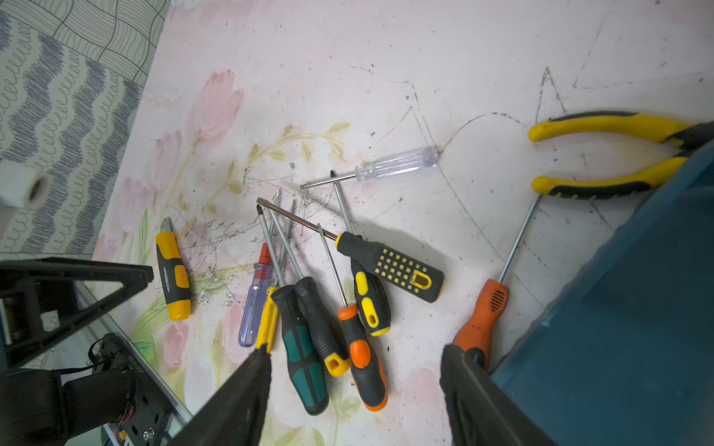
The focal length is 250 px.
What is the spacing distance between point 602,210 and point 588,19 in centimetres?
14.3

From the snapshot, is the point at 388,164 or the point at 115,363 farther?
the point at 115,363

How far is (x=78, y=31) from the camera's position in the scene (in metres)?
0.458

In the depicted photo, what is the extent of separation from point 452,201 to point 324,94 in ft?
0.622

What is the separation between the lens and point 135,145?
0.486m

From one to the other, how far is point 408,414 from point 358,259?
0.126 m

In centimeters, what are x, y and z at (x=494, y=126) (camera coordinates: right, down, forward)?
(12.1, -7.4, 21.3)

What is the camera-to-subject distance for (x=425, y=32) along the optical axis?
0.835 feet

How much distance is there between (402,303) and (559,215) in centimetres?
13.6

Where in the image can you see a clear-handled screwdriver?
(397, 162)

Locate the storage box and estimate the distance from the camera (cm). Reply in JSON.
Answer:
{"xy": [618, 308], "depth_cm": 16.1}

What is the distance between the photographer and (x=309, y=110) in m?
0.303

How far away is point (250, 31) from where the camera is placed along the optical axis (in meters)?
0.379

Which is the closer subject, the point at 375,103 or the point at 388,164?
the point at 388,164

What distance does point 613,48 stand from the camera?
0.611ft

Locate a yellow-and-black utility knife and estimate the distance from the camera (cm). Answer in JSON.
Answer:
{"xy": [173, 275], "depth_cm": 33.4}

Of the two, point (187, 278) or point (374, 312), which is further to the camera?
point (187, 278)

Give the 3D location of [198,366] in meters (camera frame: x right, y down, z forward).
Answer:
(-0.195, 0.173, 0.315)

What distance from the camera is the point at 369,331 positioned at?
0.209 metres

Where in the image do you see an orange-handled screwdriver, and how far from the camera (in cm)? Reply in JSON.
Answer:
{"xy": [481, 320], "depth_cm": 18.1}

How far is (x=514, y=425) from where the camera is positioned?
0.205 feet
